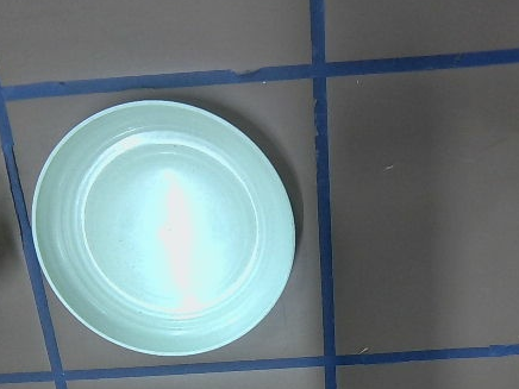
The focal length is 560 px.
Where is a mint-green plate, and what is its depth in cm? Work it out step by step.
Pixel: (163, 224)
Edges: (68, 133), (257, 323)
Size in pixels = sqrt((257 - 68)^2 + (323 - 133)^2) = 268 px
True size ≈ 19.7 cm
Distance from the camera = focal length * true size / size in pixels = 560 * 19.7 / 268 = 41.2 cm
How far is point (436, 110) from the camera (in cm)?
41.0
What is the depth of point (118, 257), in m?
0.442
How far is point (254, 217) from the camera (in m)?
0.428
